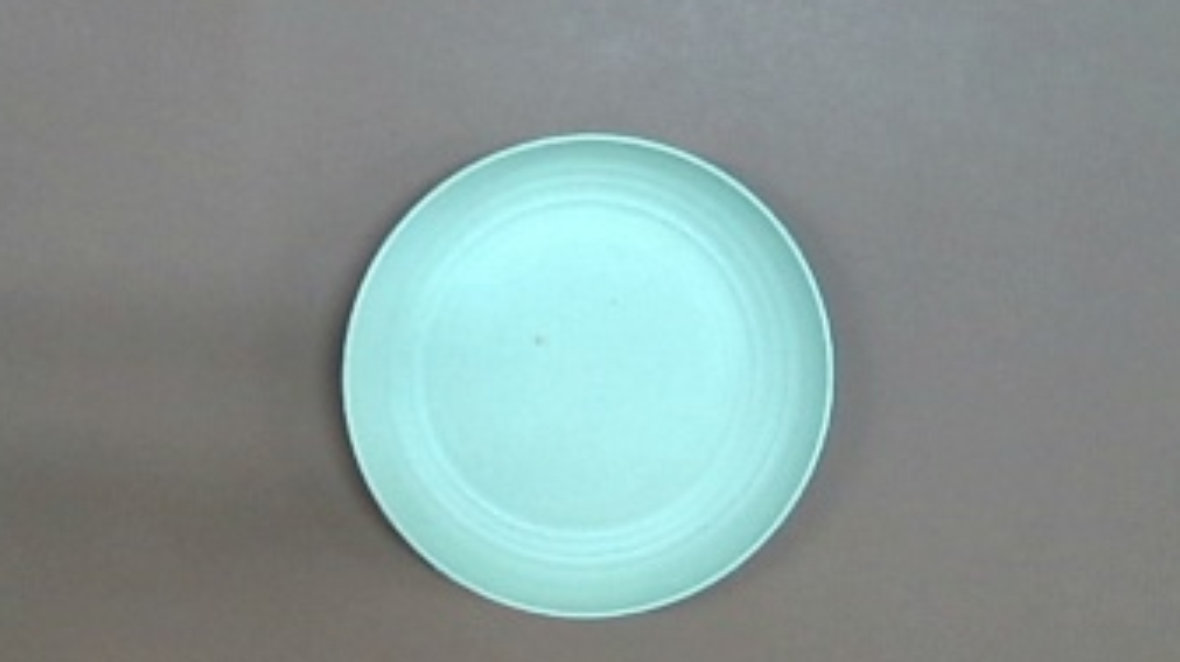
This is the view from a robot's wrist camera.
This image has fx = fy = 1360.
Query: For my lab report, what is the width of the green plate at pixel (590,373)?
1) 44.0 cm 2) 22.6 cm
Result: 2)
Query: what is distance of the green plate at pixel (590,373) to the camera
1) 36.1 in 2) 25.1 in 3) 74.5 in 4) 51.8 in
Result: 2)
